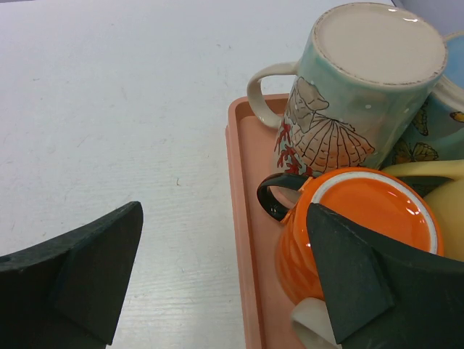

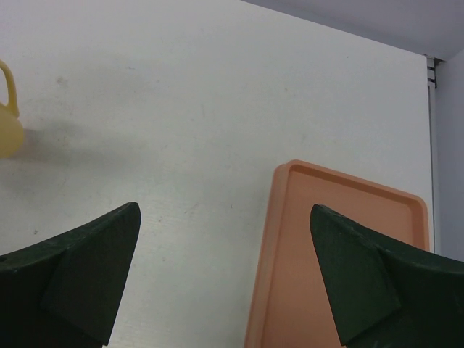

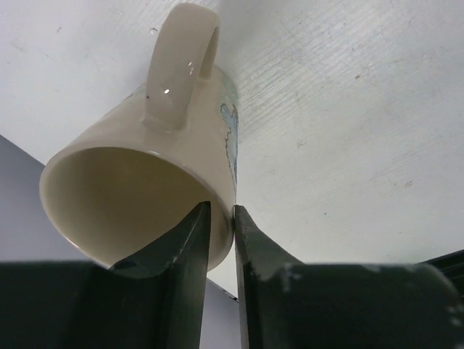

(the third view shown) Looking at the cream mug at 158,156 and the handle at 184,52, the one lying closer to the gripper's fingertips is the cream mug.
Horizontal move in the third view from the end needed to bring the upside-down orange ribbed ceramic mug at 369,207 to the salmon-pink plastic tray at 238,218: left.
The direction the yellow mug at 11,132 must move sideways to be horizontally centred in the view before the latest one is right.
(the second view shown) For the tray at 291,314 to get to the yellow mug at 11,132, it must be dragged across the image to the left.
